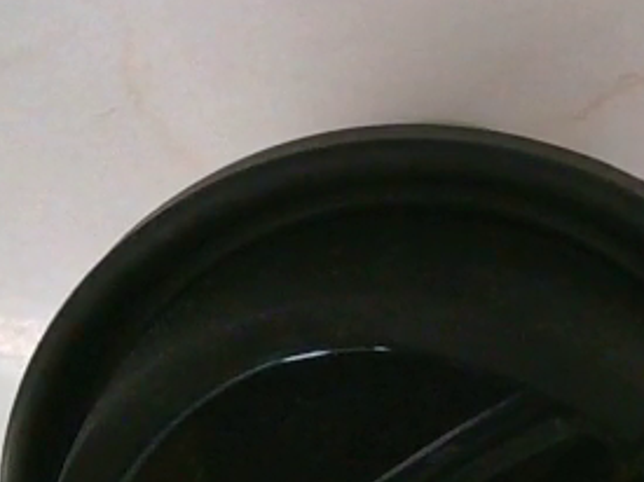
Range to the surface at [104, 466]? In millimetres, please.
The camera sees the surface at [104, 466] at a depth of 84 millimetres.
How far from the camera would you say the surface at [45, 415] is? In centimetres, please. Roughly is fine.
The distance between the lens and the surface at [45, 415] is 10 centimetres.
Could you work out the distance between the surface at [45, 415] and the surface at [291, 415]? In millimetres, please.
The segment joining the surface at [45, 415] and the surface at [291, 415] has a length of 33 millimetres.
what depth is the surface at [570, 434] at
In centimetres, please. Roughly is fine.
From where the picture was taken, the surface at [570, 434] is about 8 centimetres away.
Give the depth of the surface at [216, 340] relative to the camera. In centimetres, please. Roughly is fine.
From the viewpoint of this photo, the surface at [216, 340] is 8 centimetres away.
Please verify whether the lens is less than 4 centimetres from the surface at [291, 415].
Nope.
